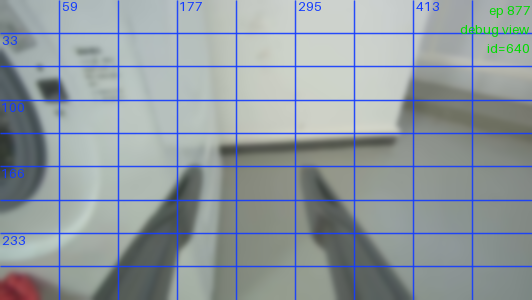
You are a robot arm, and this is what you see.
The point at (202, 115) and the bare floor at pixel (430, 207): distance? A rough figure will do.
Approximately 71 centimetres.
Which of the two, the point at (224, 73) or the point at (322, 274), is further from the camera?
It's the point at (224, 73).
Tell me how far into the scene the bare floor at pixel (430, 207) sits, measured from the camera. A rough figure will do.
About 75 centimetres.
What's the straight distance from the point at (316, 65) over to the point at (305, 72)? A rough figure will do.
Approximately 4 centimetres.
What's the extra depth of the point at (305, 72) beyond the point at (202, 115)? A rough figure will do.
The point at (305, 72) is 33 centimetres farther back.
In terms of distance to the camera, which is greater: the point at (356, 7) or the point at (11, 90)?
Looks like the point at (356, 7).
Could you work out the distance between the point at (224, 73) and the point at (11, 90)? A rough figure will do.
Estimated: 66 centimetres.
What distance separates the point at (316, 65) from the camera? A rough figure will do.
The point at (316, 65) sits about 84 centimetres away.
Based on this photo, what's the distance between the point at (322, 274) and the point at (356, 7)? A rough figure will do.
approx 75 centimetres
